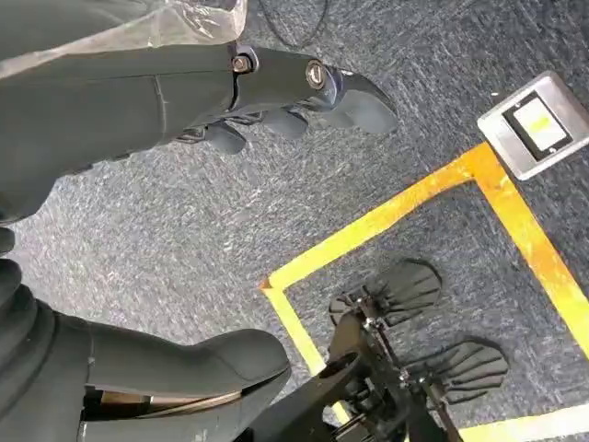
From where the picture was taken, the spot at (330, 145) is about 73.7 centimeters away.
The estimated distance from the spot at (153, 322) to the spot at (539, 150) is 102.1 centimeters.
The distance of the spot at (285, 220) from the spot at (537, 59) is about 50.1 centimeters.
